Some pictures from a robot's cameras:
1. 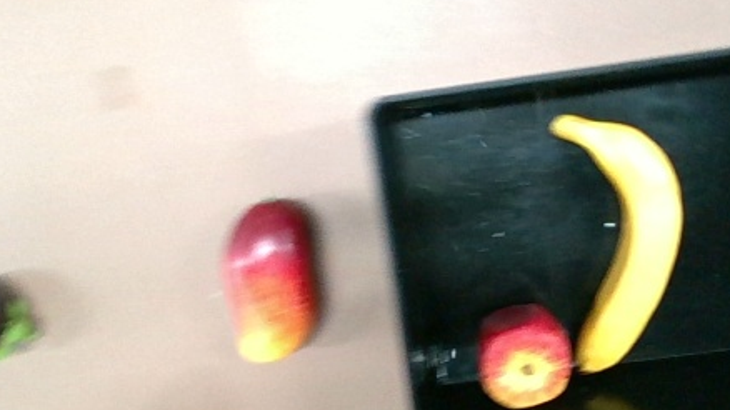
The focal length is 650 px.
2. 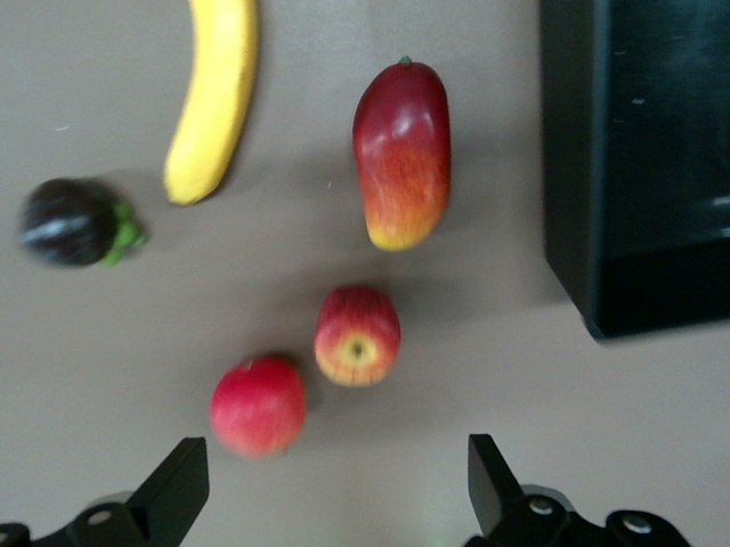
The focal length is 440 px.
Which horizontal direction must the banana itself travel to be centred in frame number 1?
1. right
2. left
2.
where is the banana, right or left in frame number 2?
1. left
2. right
1.
